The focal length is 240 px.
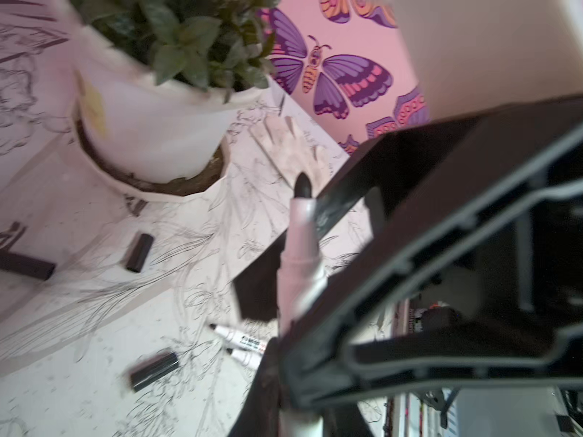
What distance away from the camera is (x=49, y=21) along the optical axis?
0.297 meters

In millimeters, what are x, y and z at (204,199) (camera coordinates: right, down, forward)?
(-108, -23, 310)

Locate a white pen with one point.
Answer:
(300, 246)

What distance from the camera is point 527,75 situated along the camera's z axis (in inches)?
2.73

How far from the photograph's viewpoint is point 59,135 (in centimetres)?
25.2

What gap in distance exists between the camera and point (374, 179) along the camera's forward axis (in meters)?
0.093

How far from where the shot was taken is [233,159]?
362 mm

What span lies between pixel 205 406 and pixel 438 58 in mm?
282

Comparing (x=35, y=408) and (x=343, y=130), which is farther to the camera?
(x=343, y=130)

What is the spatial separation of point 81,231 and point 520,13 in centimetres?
30.7

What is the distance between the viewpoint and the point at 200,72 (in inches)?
5.98

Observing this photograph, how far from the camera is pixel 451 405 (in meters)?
0.372

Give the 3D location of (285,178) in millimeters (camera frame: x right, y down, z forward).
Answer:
(-9, -61, 399)

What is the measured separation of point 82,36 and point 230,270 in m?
0.219

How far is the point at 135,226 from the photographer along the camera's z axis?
255 millimetres

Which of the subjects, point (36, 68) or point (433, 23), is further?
point (36, 68)

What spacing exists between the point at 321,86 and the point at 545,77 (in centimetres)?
52.9

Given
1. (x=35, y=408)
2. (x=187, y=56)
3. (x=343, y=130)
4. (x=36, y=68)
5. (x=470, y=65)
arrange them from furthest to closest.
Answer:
1. (x=343, y=130)
2. (x=36, y=68)
3. (x=35, y=408)
4. (x=187, y=56)
5. (x=470, y=65)
